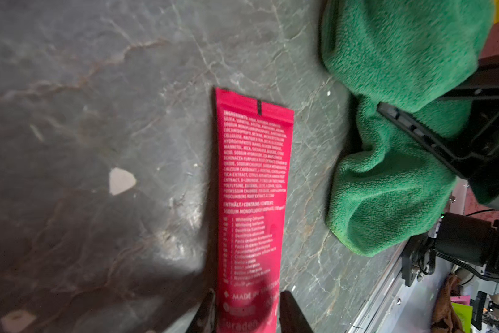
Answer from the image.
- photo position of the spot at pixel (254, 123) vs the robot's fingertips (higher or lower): Higher.
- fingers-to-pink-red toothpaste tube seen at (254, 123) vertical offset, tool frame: 3 in up.
